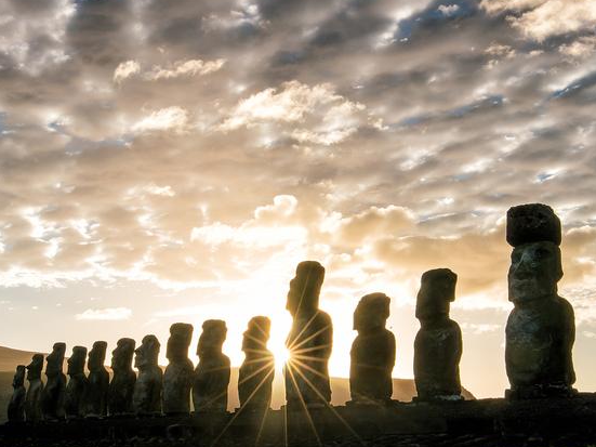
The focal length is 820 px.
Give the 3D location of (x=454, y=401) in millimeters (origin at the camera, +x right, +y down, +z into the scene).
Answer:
(2762, 3151, 14545)

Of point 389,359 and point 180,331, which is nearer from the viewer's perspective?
point 389,359

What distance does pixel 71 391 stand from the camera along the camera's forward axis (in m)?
31.7

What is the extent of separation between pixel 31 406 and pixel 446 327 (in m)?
24.6

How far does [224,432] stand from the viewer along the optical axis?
1945cm

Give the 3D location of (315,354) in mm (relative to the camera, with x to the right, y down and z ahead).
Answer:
(391, 3022, 18744)

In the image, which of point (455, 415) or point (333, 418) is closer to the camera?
point (455, 415)

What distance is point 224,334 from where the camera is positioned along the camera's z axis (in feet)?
75.0

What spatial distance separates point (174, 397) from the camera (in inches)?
936

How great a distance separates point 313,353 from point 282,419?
1.72 m

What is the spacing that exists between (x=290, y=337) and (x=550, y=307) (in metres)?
7.34

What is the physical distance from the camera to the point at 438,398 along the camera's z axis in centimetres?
1486

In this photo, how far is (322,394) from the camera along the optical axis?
18058 millimetres

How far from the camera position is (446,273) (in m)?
15.8

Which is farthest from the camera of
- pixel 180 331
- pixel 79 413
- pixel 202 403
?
pixel 79 413

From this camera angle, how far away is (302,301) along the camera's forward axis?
1926cm

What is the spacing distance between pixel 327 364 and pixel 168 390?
7.41 metres

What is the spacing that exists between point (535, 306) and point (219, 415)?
9330 mm

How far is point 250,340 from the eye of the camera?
20.7 m

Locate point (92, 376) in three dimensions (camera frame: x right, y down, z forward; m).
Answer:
(-7.81, 5.80, 30.37)

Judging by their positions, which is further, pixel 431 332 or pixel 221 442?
pixel 221 442

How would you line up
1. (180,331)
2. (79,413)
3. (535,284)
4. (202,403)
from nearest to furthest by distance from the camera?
(535,284), (202,403), (180,331), (79,413)

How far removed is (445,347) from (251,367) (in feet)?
21.0
